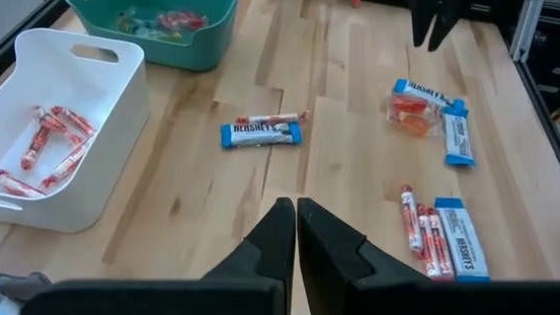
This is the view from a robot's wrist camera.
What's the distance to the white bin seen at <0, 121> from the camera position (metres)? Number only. 0.317
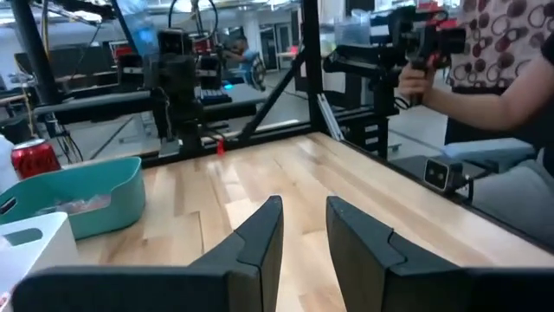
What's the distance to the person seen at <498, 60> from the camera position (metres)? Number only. 1.995
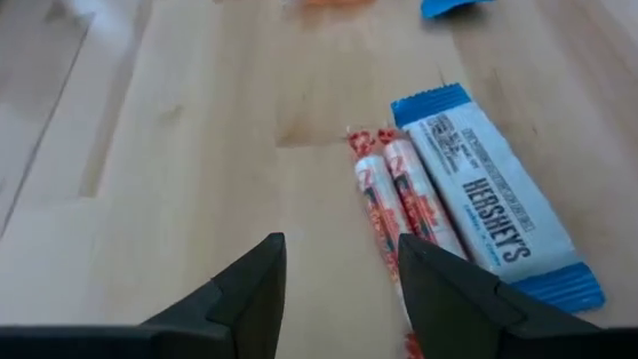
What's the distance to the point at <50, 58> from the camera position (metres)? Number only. 0.233
